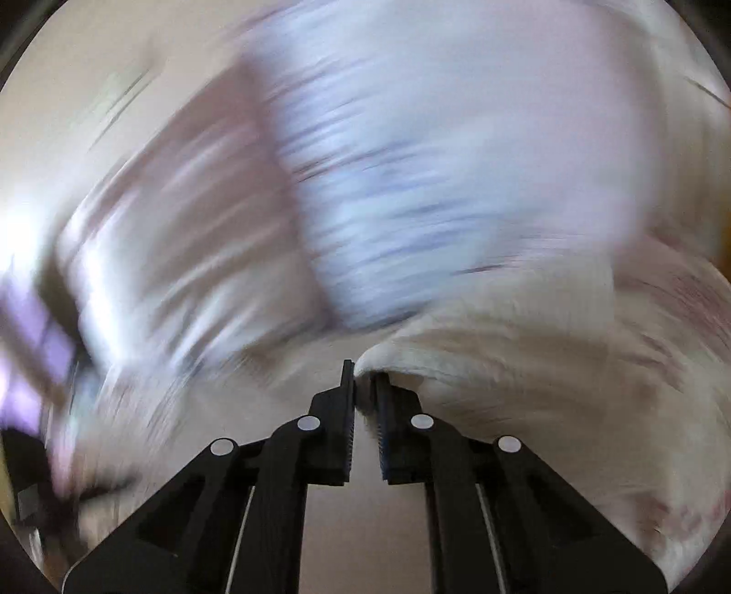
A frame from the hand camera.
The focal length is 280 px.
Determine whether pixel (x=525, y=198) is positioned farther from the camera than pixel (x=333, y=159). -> no
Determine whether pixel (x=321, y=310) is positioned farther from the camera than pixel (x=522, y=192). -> yes
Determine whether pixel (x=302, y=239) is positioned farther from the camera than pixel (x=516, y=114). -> yes
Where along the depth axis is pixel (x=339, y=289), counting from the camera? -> 29.4cm
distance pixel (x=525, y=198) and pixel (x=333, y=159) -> 17.1cm
